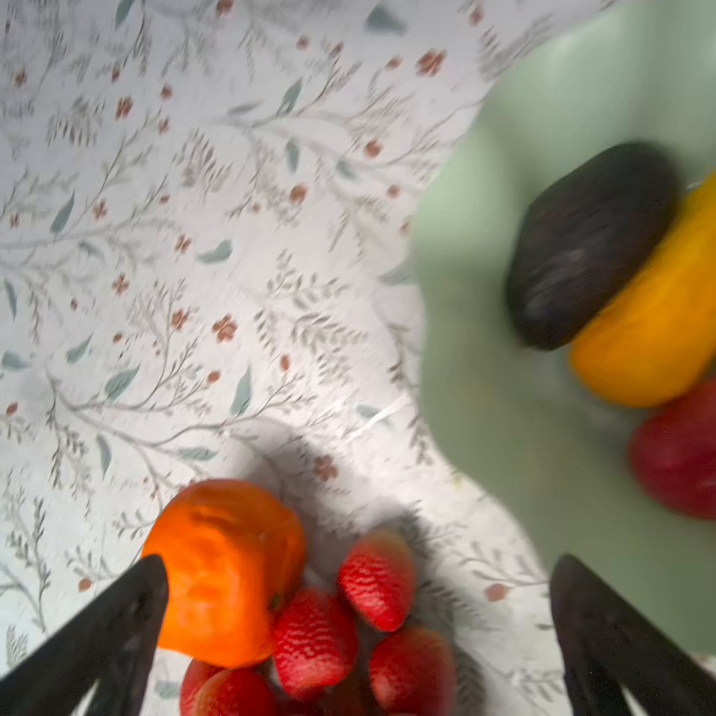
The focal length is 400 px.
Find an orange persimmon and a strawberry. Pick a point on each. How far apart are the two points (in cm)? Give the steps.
Orange persimmon: at (227, 538), depth ≈ 16.9 cm
Strawberry: at (378, 570), depth ≈ 18.0 cm
Difference across the image ≈ 6.6 cm
Depth difference = 18.0 - 16.9 = 1.1 cm
Total distance = √(difference across the image² + depth difference²) = √(6.6² + 1.1²) = 6.7 cm
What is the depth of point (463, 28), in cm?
24.4
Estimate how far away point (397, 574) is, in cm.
18.0
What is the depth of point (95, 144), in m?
0.313
